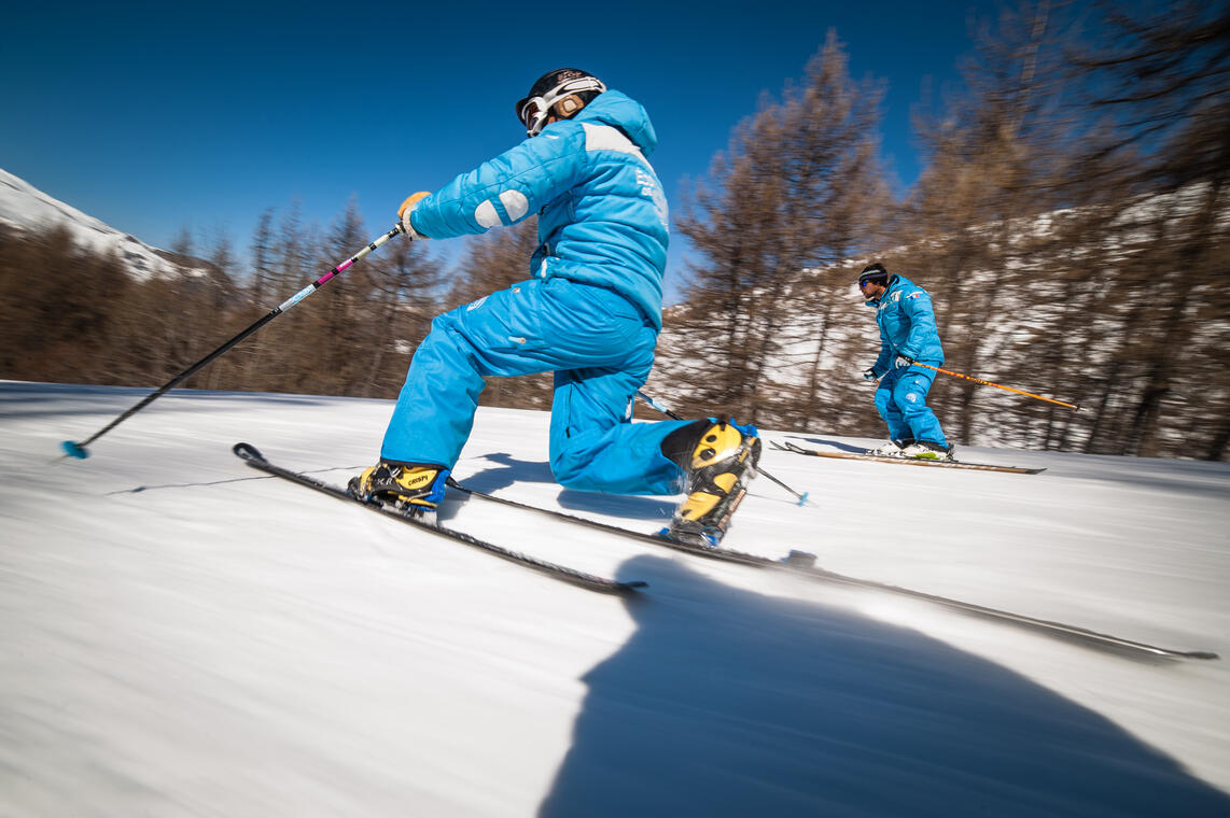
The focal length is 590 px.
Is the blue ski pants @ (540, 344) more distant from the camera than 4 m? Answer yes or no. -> no
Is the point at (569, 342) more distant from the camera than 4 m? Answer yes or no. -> no
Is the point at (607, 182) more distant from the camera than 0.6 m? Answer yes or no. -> yes
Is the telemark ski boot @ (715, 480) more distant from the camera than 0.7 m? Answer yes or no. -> yes
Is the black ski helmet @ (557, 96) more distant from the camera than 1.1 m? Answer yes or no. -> yes
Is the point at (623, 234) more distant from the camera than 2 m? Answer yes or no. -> no
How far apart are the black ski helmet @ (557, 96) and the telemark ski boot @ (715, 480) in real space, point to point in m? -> 1.13 m
